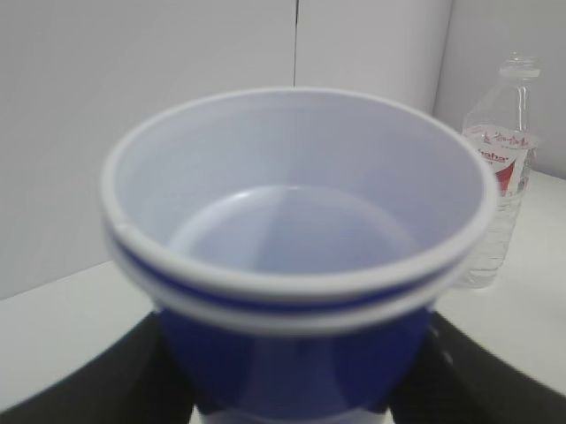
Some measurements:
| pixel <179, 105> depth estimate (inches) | 18 |
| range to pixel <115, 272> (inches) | 18 |
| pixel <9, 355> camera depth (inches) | 14 |
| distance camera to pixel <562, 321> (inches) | 16 |
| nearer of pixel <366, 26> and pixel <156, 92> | pixel <156, 92> |
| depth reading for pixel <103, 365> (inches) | 3 |
